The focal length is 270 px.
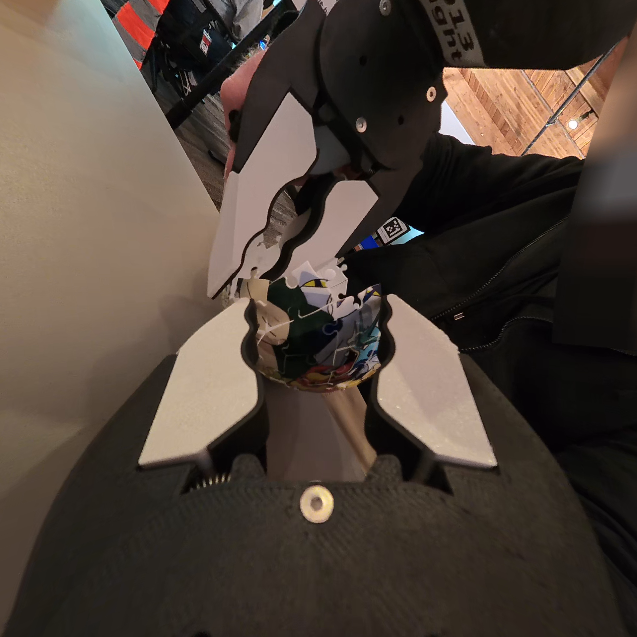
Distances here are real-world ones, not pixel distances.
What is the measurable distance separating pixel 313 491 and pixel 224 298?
0.411 feet

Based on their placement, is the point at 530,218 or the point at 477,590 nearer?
the point at 477,590

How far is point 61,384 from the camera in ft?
0.34

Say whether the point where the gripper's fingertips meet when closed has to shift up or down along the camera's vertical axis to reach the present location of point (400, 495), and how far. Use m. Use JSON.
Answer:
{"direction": "down", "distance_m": 0.043}

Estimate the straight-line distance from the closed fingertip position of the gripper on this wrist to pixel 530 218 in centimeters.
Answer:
32.7

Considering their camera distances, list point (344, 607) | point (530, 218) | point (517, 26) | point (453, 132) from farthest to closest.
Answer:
point (453, 132)
point (530, 218)
point (517, 26)
point (344, 607)

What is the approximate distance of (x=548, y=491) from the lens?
0.05 m

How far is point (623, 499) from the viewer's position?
0.23m

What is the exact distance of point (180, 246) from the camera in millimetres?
204

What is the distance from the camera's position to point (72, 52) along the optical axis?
0.706 ft

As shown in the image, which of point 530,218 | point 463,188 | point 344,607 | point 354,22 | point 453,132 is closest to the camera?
point 344,607

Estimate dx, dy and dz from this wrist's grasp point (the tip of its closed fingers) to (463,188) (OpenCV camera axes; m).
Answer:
(0.194, -0.164, 0.215)

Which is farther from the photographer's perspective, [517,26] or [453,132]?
[453,132]

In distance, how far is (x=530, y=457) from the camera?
0.197 feet

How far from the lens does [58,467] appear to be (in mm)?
91

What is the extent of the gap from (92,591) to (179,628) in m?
0.01

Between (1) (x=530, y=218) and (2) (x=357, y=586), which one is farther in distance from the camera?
(1) (x=530, y=218)

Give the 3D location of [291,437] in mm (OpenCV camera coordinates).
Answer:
(-20, 88, 198)

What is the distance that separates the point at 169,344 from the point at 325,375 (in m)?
0.09

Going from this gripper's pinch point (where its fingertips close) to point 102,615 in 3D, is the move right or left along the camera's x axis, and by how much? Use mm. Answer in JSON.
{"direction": "left", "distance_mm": 31}

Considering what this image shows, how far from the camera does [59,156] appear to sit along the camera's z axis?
0.15 metres

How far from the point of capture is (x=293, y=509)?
48mm

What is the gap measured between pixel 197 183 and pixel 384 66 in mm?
221

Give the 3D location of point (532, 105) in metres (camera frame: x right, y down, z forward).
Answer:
(2.835, -2.821, 3.537)

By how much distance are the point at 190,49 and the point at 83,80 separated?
2485 millimetres

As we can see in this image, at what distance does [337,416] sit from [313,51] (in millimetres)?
267

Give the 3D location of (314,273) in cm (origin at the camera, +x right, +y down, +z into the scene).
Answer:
(-0.2, -2.1, 12.6)
